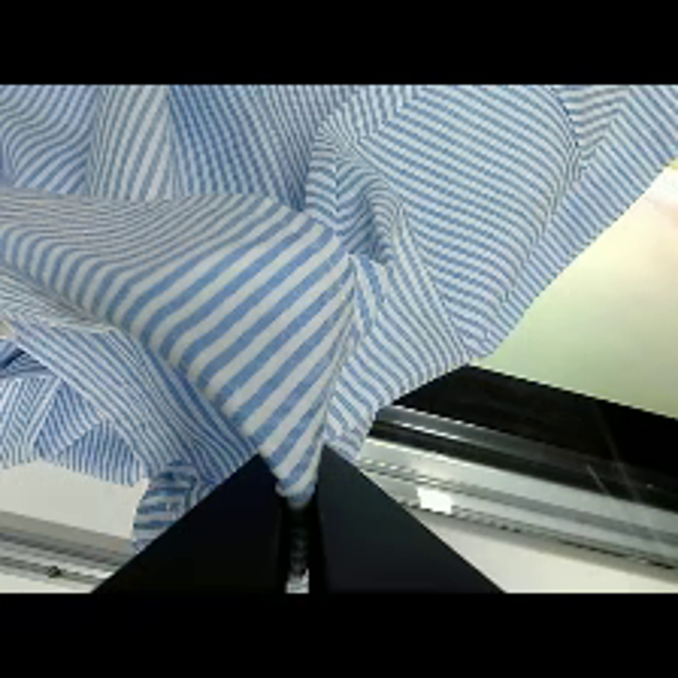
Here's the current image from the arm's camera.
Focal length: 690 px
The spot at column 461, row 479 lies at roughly forty-four centimetres from the camera.
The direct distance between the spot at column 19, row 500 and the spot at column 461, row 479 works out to twenty-nine centimetres.
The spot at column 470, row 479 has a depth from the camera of forty-four centimetres.
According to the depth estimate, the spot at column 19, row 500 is forty-six centimetres from the camera.
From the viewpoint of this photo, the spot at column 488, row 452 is forty-three centimetres away.
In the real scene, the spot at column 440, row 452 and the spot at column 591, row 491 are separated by ten centimetres, point to point.
